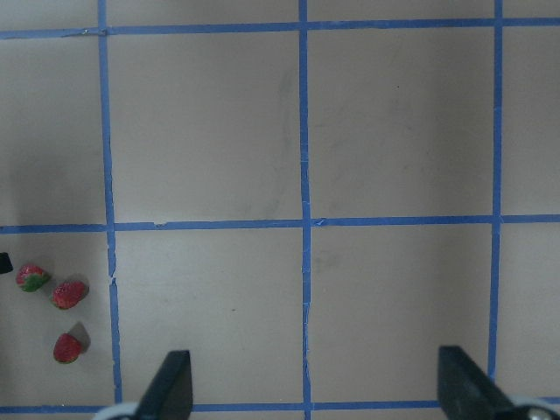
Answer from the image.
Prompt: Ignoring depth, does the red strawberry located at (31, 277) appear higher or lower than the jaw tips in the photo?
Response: In the photo, the red strawberry located at (31, 277) appears higher than the jaw tips.

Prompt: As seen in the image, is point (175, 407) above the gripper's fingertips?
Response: No.

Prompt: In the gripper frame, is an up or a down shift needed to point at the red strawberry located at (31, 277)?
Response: It's down.

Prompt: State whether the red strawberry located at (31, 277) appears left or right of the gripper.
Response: My answer: left.

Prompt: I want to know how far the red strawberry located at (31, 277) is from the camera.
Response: Close to 0.478 metres.

